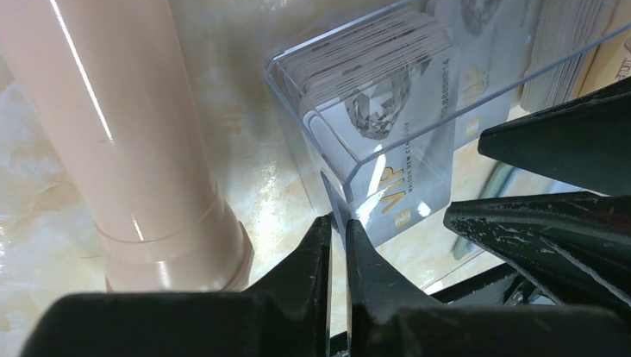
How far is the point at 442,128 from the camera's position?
5.26 inches

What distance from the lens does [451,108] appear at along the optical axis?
129 mm

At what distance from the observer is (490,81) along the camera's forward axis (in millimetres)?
174

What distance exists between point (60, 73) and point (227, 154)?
74mm

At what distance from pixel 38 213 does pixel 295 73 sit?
9.8cm

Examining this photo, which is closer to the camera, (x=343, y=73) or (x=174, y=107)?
(x=174, y=107)

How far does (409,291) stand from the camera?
0.08m

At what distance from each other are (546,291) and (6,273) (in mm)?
190

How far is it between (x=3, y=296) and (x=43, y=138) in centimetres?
7.1

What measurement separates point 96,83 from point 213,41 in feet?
0.16

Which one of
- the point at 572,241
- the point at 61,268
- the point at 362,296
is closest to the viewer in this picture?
the point at 362,296

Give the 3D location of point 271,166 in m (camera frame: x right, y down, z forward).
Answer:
(-0.019, -0.005, 0.160)

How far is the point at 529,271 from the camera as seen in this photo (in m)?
0.12

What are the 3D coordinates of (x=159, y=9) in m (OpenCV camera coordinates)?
(-0.033, -0.036, 0.081)

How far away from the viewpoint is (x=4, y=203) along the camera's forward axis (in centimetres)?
12.1

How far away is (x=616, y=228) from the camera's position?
86 millimetres

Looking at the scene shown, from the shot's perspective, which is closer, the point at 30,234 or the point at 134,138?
the point at 134,138

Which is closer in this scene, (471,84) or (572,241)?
(572,241)

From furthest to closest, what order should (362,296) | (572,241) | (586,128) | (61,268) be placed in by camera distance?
1. (61,268)
2. (586,128)
3. (572,241)
4. (362,296)

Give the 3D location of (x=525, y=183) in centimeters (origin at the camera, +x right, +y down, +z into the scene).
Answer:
(15.8, 0.4, 26.9)

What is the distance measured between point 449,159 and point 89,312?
13.8 cm

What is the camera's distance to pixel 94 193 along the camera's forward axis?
9.3 centimetres

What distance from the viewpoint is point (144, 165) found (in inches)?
3.57
